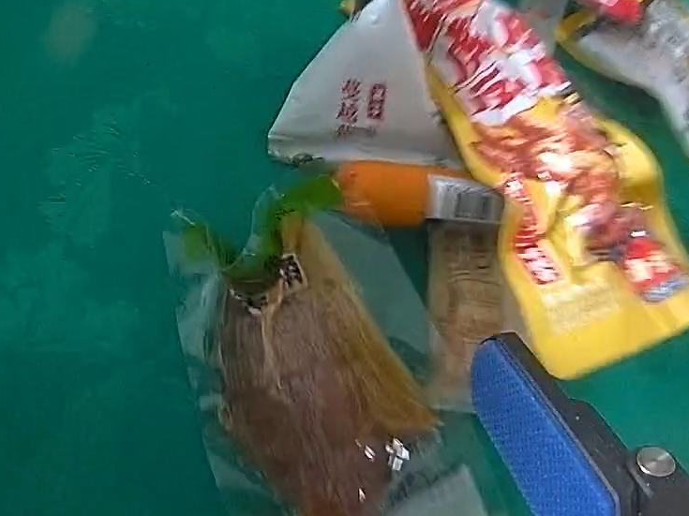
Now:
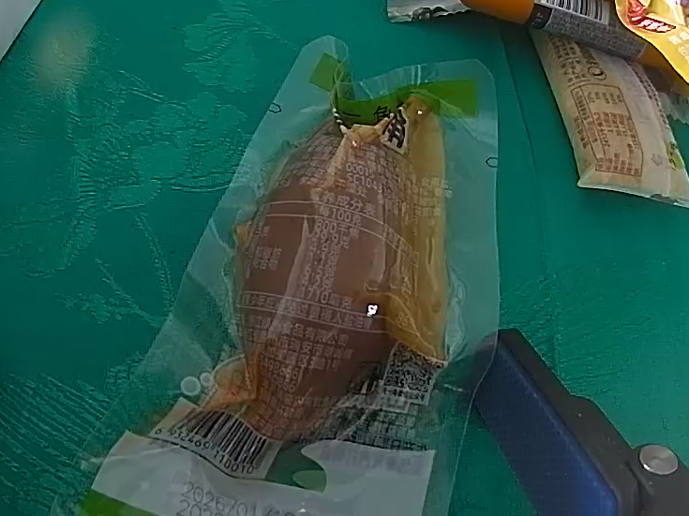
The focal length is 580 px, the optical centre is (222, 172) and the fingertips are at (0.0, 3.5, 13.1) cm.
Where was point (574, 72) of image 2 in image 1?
[456, 261]
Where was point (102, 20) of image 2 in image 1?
out of view
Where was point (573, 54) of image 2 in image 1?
[459, 238]
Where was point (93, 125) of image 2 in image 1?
out of view
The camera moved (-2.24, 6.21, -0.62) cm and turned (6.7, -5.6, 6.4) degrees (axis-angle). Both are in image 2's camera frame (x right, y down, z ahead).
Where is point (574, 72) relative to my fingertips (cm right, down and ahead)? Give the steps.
Same point in image 1: (456, 261)
Lens distortion: too large to triangulate
Depth by eye ≈ 14.5 cm
Right of the camera ≈ 10.3 cm
Down from the camera ≈ -2.9 cm
Offset = (right, down, depth) - fingertips = (10.3, -2.9, 14.5) - (0.0, 3.5, 13.1) = (10.3, -6.4, 1.4) cm
Between the fingers? no
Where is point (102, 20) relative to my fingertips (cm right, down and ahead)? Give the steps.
Same point in image 1: out of view, so can't triangulate
Depth by eye ≈ 17.7 cm
Right of the camera ≈ -3.8 cm
Down from the camera ≈ -4.8 cm
Offset = (right, down, depth) - fingertips = (-3.8, -4.8, 17.7) - (0.0, 3.5, 13.1) = (-3.8, -8.3, 4.6) cm
Between the fingers? no
